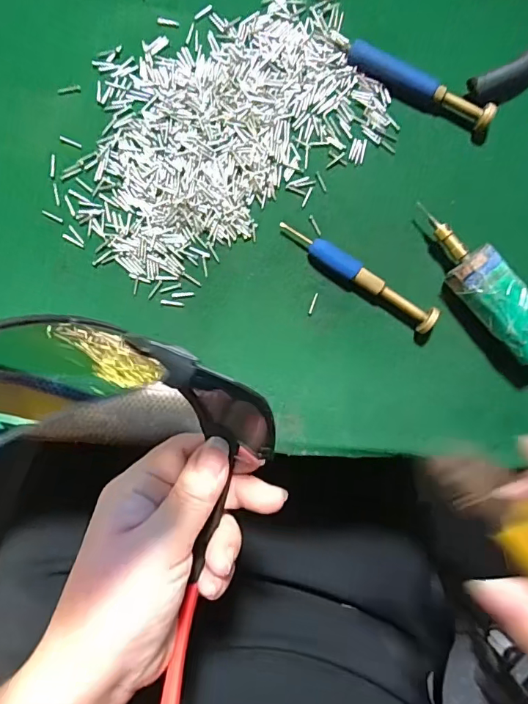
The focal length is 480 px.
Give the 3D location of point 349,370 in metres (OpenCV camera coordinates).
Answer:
(0.048, 0.011, 0.269)

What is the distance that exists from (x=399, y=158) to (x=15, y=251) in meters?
0.22

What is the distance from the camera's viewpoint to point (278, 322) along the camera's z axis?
0.27 m

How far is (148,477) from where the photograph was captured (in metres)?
0.22

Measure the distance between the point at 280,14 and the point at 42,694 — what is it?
342 mm

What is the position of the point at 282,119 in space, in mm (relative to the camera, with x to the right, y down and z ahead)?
(10, -129, 265)

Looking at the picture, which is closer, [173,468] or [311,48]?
[173,468]

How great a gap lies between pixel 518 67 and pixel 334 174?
11.6 centimetres

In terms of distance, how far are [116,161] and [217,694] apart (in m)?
0.32

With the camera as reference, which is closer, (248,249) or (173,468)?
(173,468)

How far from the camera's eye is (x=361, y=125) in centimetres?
26.9

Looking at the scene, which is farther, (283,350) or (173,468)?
(283,350)

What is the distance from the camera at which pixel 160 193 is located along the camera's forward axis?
0.26 meters

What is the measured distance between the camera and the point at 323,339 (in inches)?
10.50

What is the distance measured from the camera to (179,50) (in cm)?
26.2

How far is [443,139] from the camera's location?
0.28m

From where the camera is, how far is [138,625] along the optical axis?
7.25 inches

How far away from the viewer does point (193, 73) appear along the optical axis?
0.26 meters

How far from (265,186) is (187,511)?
174 millimetres

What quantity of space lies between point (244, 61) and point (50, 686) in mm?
307

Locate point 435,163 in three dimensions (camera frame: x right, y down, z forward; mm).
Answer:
(99, -109, 276)
